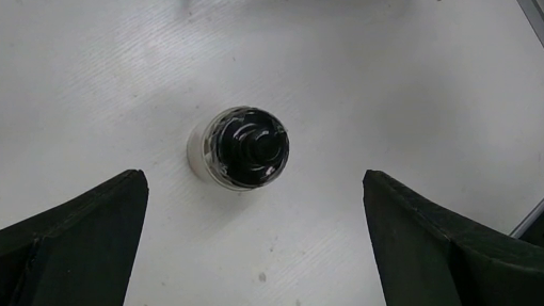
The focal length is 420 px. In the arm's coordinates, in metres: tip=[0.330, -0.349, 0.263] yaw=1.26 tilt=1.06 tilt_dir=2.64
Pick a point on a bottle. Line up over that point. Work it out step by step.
Bottle: at (238, 150)
Where the gripper would land: (180, 186)
Offset right in the picture ≈ 0.026 m
Offset up in the picture ≈ 0.022 m
Picture right, in the arm's axes = (cos(yaw), sin(yaw)) = (cos(1.26), sin(1.26)) = (0.306, 0.952)
Picture up, in the arm's axes = (-sin(yaw), cos(yaw)) = (-0.952, 0.306)
Move = offset right × picture right + offset up × picture up = 0.026 × (0.306, 0.952) + 0.022 × (-0.952, 0.306) = (-0.013, 0.031) m
New position = tip + move = (0.330, -0.349) + (-0.013, 0.031) = (0.317, -0.318) m
Distance to move = √((-0.013)² + 0.031²) = 0.034 m
Lined up before the move (within 0.02 m)? 0.034 ≥ 0.02, so no
